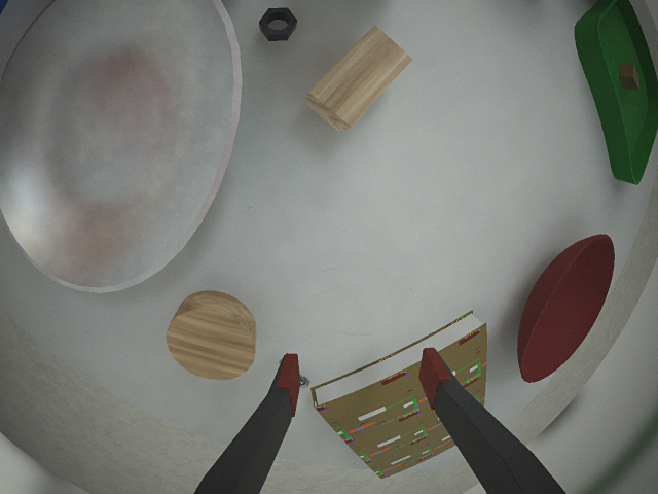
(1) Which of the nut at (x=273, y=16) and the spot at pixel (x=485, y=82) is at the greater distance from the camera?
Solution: spot at pixel (x=485, y=82)
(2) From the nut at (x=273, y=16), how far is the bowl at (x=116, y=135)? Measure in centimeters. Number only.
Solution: 10.0
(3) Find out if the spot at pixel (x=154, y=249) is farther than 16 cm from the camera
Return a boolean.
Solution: false
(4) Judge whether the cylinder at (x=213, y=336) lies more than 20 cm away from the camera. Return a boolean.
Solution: false
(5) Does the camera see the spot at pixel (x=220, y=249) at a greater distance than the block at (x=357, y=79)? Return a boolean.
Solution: true
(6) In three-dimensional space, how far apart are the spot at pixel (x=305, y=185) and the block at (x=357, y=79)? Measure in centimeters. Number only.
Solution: 5.8
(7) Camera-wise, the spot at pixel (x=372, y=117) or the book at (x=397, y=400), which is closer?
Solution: spot at pixel (x=372, y=117)
